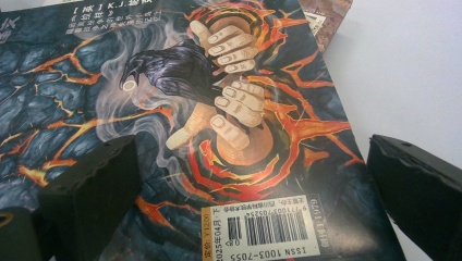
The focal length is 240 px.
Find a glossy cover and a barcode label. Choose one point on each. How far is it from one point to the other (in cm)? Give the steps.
Glossy cover: pixel (218, 125), depth ≈ 9.6 cm
Barcode label: pixel (262, 228), depth ≈ 7.7 cm
Gap in the image plane ≈ 3.7 cm
Depth gap = 9.6 − 7.7 = 1.9 cm
Distance = √(gap in the image plane² + depth gap²) = √(3.7² + 1.9²) = 4.2 cm
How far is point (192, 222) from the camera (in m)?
0.081
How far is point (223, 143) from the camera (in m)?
0.092
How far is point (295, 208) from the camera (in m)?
0.079
